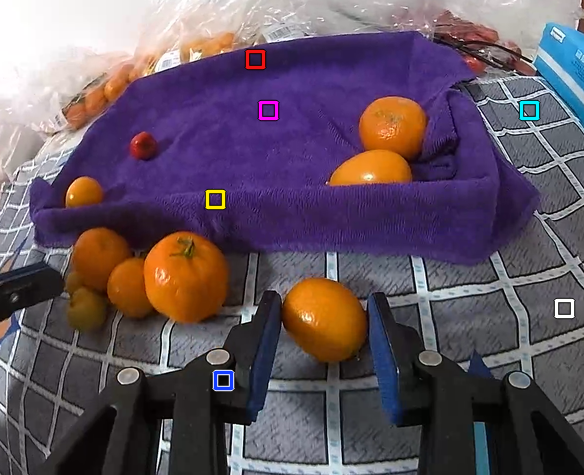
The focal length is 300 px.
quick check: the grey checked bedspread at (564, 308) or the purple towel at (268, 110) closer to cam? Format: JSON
{"answer": "grey checked bedspread"}
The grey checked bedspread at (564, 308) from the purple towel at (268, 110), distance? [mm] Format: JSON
{"answer_mm": 247}
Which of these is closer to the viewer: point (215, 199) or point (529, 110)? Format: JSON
{"answer": "point (215, 199)"}
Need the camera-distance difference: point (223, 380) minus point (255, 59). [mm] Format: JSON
{"answer_mm": -190}
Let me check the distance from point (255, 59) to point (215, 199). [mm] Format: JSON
{"answer_mm": 200}
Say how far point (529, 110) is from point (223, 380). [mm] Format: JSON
{"answer_mm": 271}
